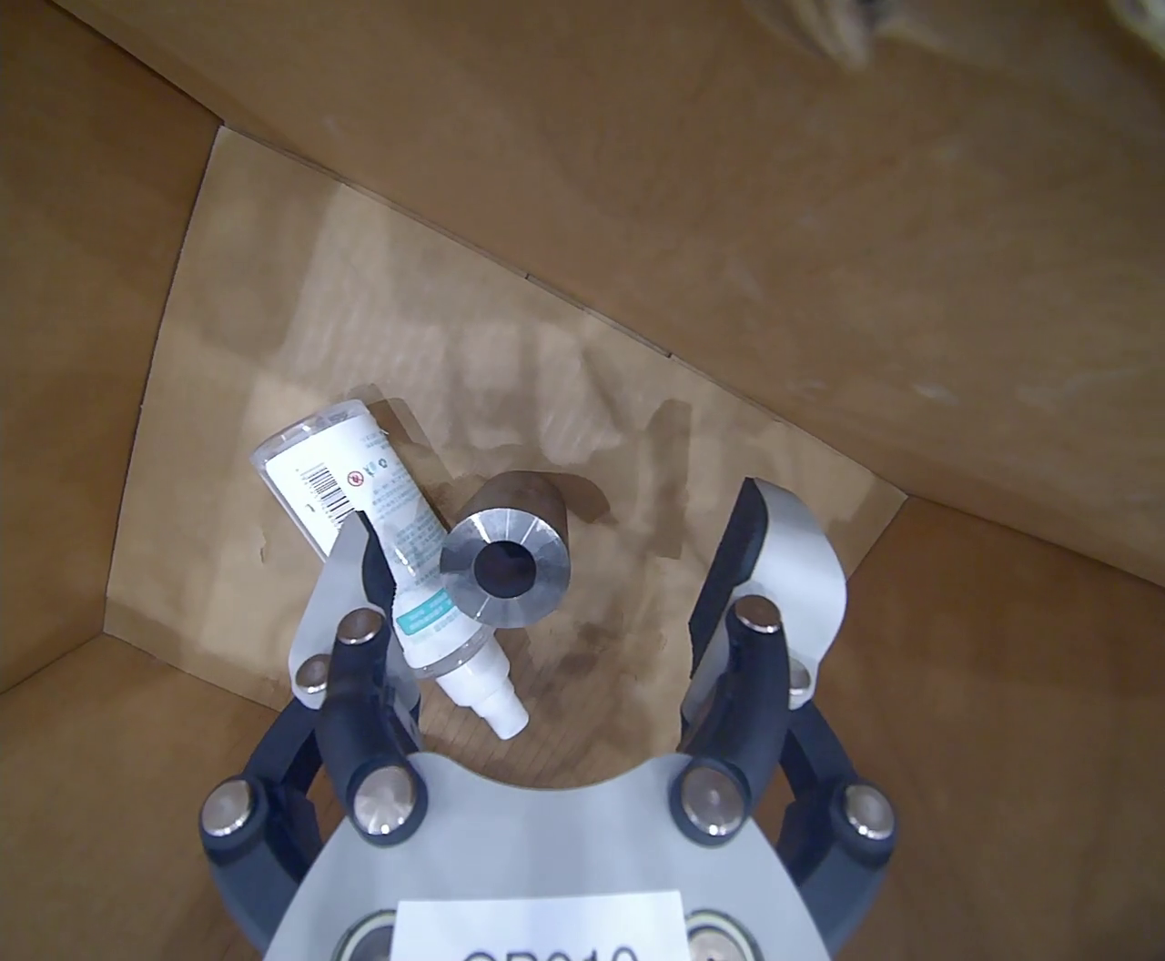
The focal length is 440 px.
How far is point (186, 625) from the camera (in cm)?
18.4
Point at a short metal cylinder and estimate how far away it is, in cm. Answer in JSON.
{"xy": [504, 569], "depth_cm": 13.3}
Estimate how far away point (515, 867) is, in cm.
5.2
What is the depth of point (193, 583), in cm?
17.9
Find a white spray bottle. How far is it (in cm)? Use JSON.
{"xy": [340, 481], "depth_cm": 13.4}
